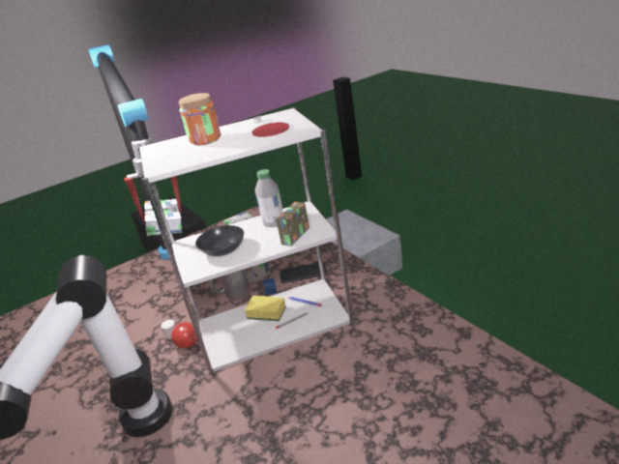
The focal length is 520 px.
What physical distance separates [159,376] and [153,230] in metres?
0.37

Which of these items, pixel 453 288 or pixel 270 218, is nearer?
pixel 270 218

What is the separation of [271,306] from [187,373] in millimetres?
274

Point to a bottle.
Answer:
(268, 199)

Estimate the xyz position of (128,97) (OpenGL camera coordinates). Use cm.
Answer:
(-46.6, 34.7, -134.9)

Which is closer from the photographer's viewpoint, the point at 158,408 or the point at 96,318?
the point at 96,318

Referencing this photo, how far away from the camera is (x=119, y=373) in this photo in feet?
3.57

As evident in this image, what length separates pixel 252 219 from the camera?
138.3 centimetres

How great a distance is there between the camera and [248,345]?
53.01 inches

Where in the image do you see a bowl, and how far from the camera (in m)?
[220, 240], 1.296 m

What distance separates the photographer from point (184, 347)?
137.0 centimetres

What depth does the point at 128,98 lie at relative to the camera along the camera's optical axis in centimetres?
134.5

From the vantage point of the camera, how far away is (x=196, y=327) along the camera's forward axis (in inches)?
48.02

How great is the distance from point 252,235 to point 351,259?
0.43 meters

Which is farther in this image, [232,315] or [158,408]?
[232,315]

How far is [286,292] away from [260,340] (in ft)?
0.68

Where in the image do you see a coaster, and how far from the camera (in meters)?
(270, 130), 1.166 meters

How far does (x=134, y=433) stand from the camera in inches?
45.09

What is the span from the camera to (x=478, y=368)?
1171 millimetres

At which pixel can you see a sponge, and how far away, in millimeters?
(265, 308), 1412 millimeters

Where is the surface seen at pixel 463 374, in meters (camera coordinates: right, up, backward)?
(0.342, -0.317, -1.163)
